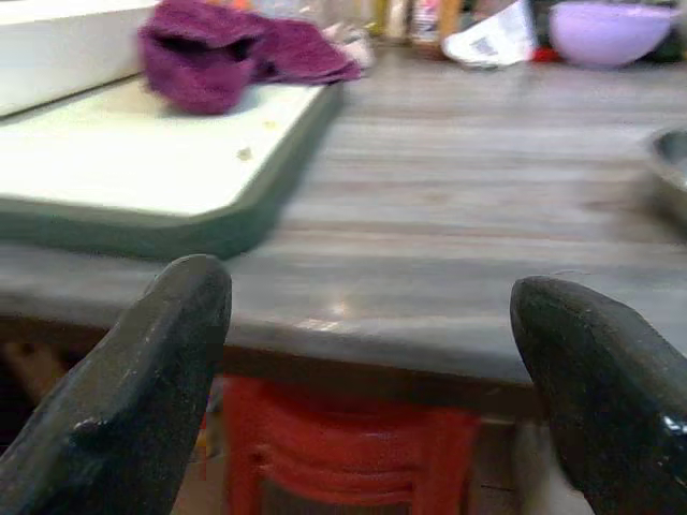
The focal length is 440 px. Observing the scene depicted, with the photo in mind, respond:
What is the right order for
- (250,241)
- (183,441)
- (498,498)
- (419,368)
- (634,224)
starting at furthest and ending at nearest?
(498,498) > (634,224) > (250,241) > (419,368) > (183,441)

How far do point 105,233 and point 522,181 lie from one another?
0.230m

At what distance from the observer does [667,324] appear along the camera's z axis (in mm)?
166

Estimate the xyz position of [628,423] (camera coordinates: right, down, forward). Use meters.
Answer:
(0.041, 0.024, 0.062)

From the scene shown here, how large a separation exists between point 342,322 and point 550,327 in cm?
9.1

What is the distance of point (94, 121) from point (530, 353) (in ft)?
0.948

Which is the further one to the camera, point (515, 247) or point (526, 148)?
point (526, 148)

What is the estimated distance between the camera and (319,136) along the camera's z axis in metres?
0.314

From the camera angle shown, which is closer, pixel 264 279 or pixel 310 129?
pixel 264 279

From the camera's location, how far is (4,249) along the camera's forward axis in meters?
0.191

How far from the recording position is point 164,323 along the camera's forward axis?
0.069 meters

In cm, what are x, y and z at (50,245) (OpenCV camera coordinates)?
(-13.2, -0.5, 19.2)

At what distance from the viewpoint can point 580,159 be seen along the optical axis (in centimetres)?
30.1

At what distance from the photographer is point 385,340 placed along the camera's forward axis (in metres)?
0.162

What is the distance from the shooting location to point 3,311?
18.2 centimetres

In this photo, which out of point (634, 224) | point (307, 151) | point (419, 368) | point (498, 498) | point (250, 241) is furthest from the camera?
point (498, 498)

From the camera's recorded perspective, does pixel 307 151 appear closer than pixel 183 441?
No

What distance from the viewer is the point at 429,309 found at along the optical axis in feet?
0.561

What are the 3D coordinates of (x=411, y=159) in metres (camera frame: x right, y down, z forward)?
(0.044, -0.065, 0.293)

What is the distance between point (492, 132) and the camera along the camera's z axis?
0.342m

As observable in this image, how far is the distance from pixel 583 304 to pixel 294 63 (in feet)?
1.142

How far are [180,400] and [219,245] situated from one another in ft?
0.398

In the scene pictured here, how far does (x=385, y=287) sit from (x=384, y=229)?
0.150 ft
